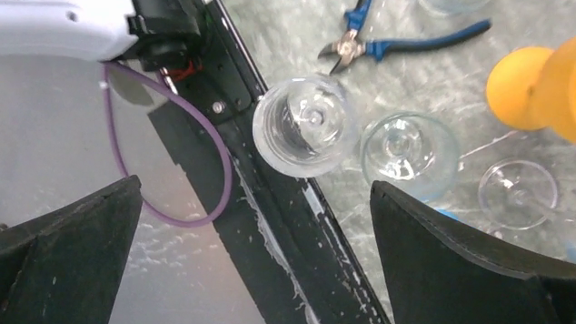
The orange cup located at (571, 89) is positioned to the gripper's right.
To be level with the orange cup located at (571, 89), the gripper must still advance 74 millimeters.
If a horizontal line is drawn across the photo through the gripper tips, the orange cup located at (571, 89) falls above it.
